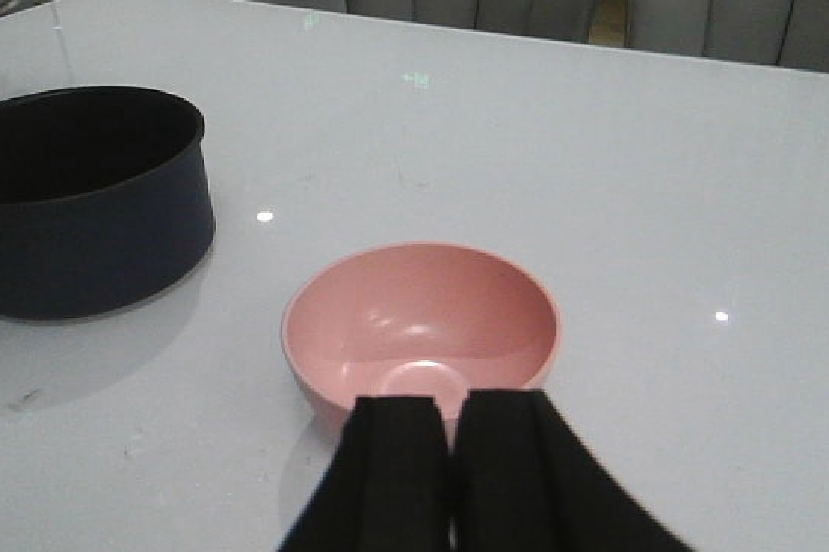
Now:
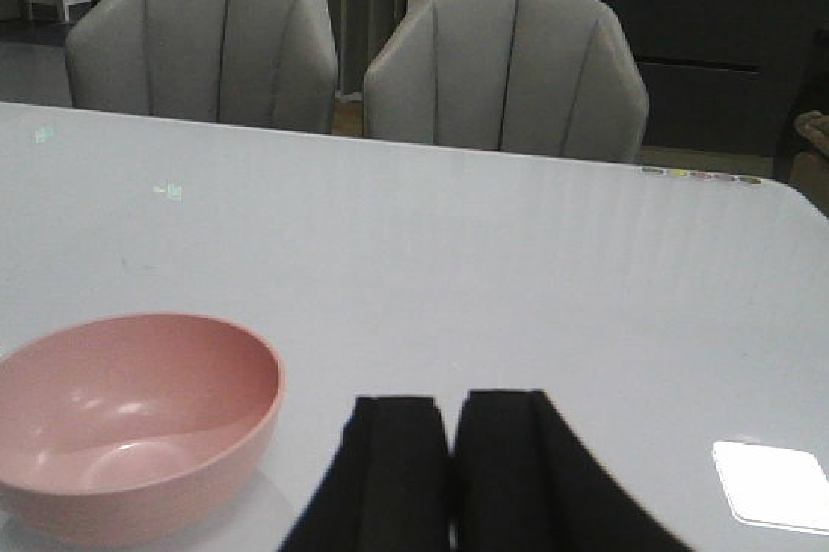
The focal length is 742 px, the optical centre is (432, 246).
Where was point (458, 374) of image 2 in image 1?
[730, 330]
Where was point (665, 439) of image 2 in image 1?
out of view
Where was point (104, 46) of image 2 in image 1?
out of view
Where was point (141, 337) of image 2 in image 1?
[425, 265]
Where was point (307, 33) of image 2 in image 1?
out of view
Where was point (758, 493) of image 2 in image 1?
out of view
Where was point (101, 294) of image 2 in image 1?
[382, 210]
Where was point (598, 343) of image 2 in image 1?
out of view
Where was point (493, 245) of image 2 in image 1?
[775, 182]
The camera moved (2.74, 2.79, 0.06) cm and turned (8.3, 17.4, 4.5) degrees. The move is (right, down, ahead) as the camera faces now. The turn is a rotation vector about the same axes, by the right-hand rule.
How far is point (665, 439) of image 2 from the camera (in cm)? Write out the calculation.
In image 1: out of view, so can't triangulate
Depth ≈ 42.7 cm
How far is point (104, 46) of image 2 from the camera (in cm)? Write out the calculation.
In image 1: out of view, so can't triangulate
Depth ≈ 131.4 cm
